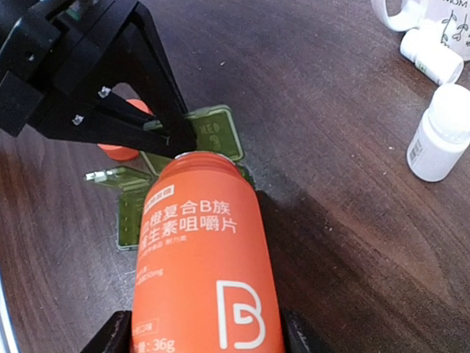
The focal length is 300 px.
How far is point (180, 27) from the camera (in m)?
0.311
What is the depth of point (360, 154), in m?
0.174
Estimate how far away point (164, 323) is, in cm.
7.1
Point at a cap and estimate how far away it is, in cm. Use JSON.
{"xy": [451, 110], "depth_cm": 10.8}
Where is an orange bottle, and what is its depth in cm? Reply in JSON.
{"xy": [206, 318], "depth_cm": 7.0}
